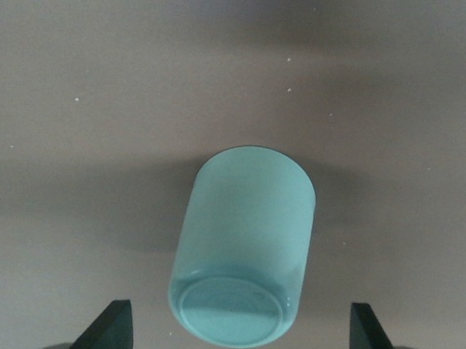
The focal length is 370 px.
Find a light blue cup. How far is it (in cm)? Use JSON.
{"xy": [238, 272], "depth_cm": 14.4}
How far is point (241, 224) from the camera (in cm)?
16.2
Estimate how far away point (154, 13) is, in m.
0.174
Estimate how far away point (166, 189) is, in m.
0.226
